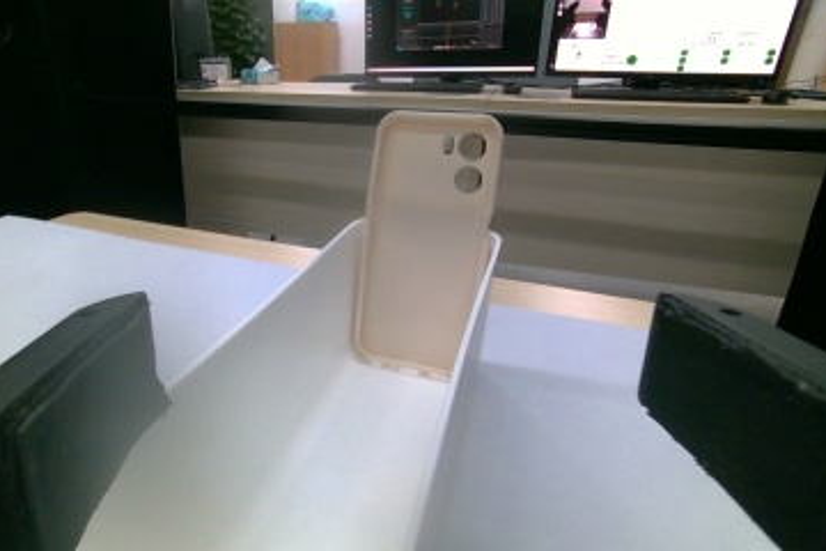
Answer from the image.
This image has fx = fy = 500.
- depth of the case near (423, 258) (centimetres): 33.3
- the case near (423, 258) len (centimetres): 17.1
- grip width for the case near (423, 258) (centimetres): 8.3
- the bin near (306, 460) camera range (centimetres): 27.0
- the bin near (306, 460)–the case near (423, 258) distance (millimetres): 147
